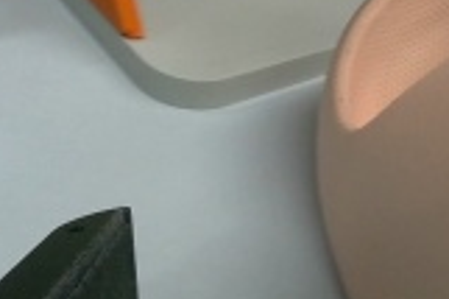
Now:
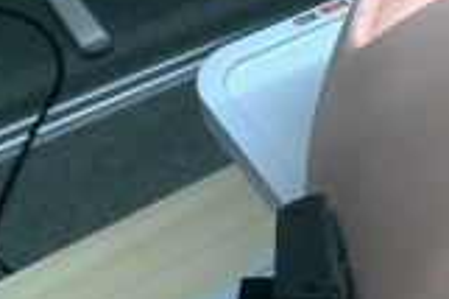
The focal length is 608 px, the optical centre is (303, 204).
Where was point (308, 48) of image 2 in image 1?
out of view
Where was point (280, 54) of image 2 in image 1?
out of view
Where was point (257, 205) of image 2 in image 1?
out of view
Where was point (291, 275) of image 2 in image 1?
on the gripper
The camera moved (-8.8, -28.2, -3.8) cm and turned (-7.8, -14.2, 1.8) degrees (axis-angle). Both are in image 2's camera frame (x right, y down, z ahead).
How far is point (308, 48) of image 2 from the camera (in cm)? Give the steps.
Match in image 1: out of view, so can't triangulate
Depth by eye ≈ 22.5 cm
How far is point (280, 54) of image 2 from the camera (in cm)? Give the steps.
Match in image 1: out of view, so can't triangulate
Depth by eye ≈ 22.3 cm
